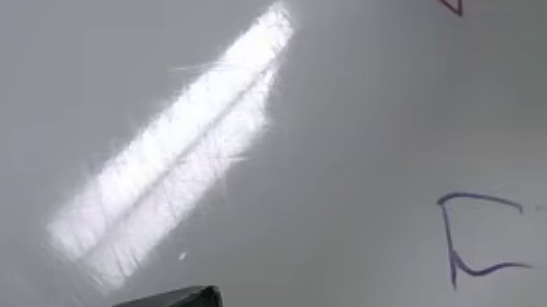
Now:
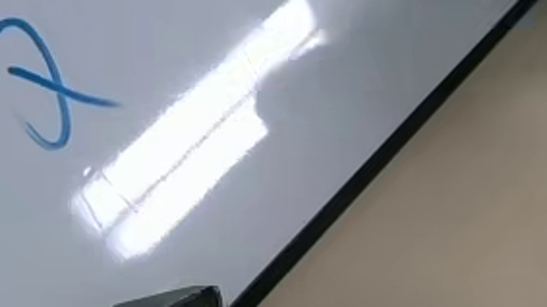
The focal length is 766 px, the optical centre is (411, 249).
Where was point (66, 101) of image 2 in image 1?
out of view
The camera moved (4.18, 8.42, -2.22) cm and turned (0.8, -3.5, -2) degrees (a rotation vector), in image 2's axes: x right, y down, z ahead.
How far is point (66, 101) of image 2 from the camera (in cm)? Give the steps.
Match in image 1: out of view, so can't triangulate
Depth ≈ 17.8 cm
